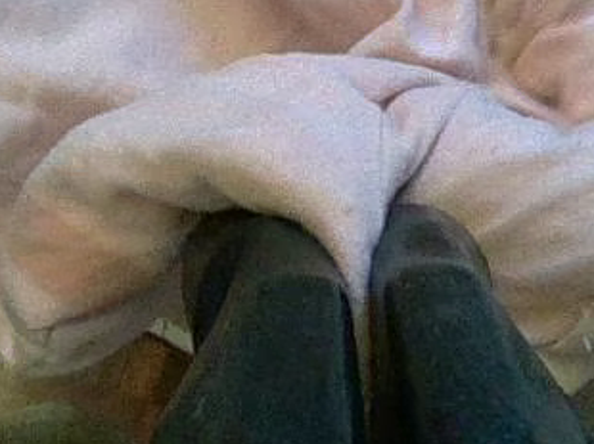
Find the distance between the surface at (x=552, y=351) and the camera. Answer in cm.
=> ~11.0 cm.
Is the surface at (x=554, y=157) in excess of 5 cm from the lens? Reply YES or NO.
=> YES.
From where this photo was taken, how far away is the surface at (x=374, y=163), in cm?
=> ~8.8 cm.
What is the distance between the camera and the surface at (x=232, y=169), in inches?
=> ~3.3 in.
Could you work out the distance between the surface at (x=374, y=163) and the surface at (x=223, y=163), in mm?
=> ~17 mm.
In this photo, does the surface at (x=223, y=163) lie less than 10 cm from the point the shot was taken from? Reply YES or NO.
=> YES.
